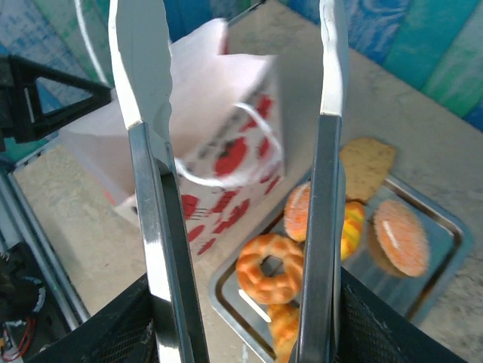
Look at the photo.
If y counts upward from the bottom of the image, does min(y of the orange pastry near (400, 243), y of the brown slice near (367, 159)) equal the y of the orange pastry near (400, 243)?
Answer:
yes
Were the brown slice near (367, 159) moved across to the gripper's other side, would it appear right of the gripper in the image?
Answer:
no
